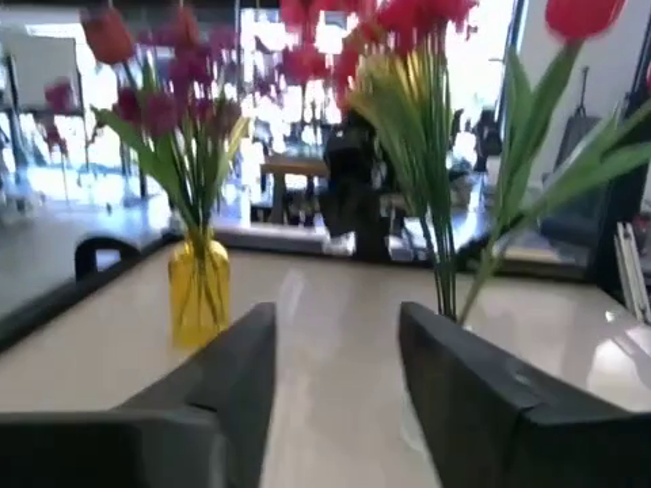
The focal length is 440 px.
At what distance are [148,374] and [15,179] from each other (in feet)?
13.765

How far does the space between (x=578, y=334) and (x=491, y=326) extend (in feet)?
0.349

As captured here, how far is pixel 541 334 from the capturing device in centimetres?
55.6

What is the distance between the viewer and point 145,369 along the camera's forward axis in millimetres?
414

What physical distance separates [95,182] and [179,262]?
412.6cm

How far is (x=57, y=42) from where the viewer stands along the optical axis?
3242 millimetres

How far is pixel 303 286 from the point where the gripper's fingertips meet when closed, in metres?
0.533

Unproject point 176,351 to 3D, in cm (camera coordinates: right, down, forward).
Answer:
(-15.6, 11.3, 45.0)

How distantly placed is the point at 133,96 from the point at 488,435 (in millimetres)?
381

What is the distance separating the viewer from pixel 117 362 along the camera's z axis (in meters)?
0.422

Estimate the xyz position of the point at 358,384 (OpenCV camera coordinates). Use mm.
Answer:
(31, 135, 425)

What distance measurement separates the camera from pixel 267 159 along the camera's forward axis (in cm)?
192.2

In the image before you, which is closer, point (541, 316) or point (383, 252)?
point (541, 316)

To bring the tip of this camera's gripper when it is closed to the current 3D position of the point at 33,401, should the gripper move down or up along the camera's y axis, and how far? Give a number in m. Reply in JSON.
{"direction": "down", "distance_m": 0.115}

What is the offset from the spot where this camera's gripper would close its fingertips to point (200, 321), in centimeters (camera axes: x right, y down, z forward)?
(-13.4, 6.1, 33.9)

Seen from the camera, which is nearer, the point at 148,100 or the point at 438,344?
the point at 438,344

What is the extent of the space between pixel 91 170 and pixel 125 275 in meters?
3.928

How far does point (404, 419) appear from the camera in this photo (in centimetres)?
37.5

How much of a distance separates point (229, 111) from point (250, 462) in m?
0.356

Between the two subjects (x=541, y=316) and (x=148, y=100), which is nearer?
(x=148, y=100)

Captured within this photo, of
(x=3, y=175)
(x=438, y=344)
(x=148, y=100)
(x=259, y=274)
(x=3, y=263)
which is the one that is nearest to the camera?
(x=438, y=344)

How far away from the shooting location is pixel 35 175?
3.813 meters

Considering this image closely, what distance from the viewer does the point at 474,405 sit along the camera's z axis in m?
0.071

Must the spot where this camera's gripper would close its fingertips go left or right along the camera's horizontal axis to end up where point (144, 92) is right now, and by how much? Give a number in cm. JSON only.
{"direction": "left", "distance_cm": 15.6}

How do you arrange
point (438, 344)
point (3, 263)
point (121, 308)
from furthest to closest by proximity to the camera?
point (3, 263) > point (121, 308) > point (438, 344)

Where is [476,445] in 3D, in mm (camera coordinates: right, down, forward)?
(24, 32, 71)

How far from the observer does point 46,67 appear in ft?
10.723
